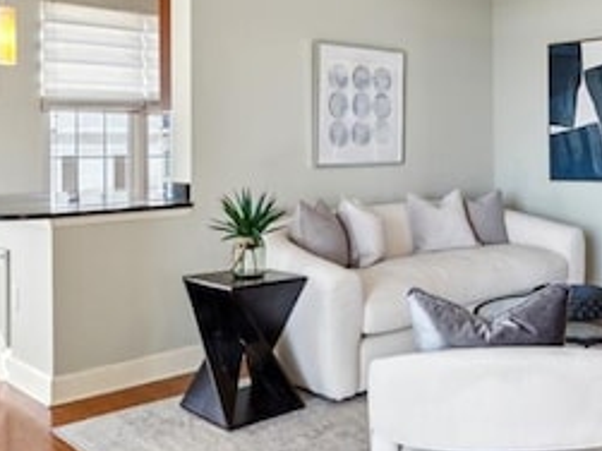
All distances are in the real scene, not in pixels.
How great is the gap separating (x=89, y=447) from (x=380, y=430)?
1824mm

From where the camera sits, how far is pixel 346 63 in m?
4.99

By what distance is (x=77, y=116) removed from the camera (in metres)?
6.80

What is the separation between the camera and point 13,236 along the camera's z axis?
14.1ft

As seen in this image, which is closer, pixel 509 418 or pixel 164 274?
pixel 509 418

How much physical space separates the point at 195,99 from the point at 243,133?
0.37 m

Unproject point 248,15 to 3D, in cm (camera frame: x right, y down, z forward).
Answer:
(-30, -124, 451)

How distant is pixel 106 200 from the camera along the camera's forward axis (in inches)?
181

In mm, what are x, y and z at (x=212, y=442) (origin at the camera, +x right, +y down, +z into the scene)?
(-349, 898, 3364)

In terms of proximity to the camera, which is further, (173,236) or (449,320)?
(173,236)

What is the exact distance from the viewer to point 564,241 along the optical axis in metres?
4.82

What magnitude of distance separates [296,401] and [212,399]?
0.39 m

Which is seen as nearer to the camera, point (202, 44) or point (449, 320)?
point (449, 320)

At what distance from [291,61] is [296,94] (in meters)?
0.21

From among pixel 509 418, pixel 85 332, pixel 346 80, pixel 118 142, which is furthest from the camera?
pixel 118 142

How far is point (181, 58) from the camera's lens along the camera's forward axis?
436cm

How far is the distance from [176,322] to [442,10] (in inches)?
117

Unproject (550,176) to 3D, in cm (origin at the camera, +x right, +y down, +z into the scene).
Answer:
(190, -37, 559)

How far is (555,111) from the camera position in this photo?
18.0ft

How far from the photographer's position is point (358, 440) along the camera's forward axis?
3295mm

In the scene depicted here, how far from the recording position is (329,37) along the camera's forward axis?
491 cm

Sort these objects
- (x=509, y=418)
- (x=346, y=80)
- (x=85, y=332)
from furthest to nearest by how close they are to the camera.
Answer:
(x=346, y=80) > (x=85, y=332) > (x=509, y=418)

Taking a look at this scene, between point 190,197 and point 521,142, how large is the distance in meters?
2.77
